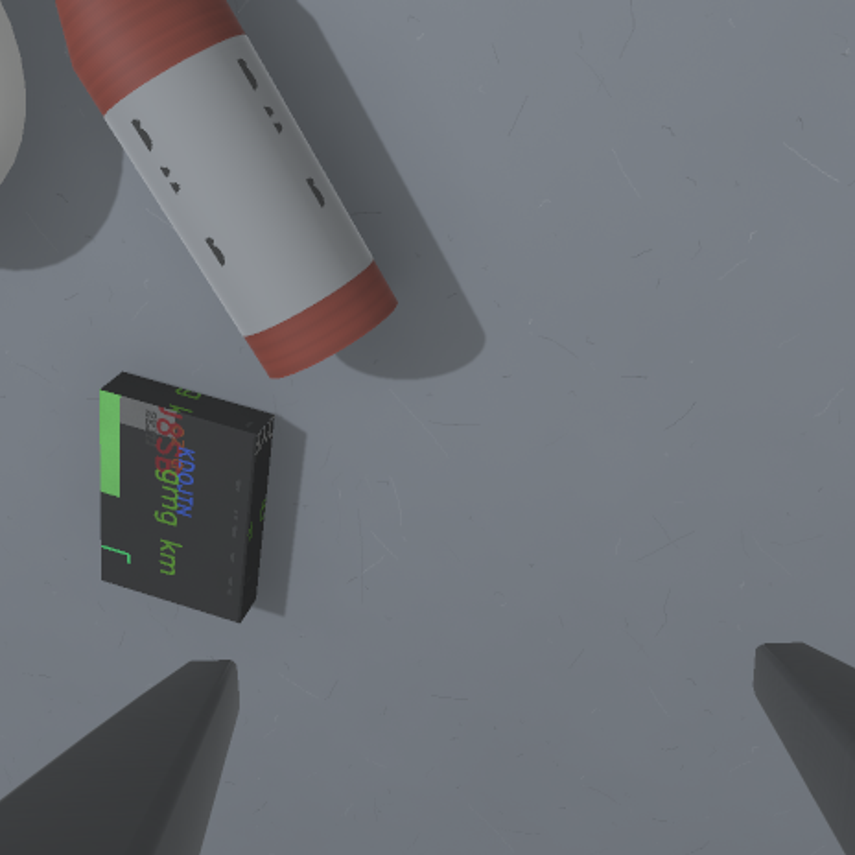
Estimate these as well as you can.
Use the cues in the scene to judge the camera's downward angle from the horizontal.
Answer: 59°
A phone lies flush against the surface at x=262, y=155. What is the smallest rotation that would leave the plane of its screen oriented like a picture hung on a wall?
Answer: 38°
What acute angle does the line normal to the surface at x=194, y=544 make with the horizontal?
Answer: 90°
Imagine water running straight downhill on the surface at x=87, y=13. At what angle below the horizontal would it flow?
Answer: 20°
